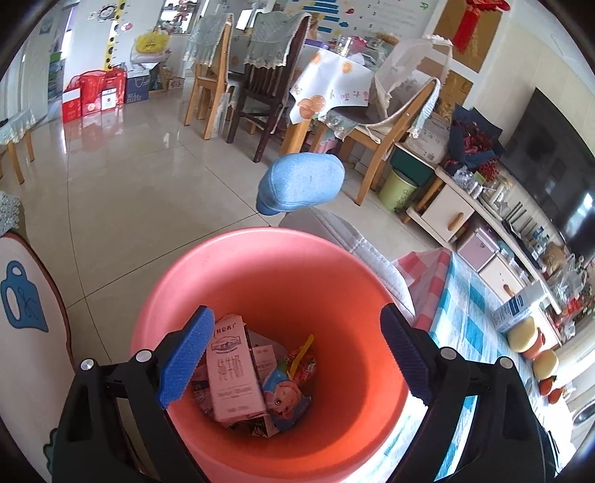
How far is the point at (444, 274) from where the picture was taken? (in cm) 37.1 centimetres
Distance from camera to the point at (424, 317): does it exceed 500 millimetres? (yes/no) no
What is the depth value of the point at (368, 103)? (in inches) 40.6 inches
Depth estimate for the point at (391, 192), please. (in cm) 144.1 centimetres
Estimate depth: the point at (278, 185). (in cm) 41.0 centimetres
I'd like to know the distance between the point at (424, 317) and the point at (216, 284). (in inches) 10.8 inches
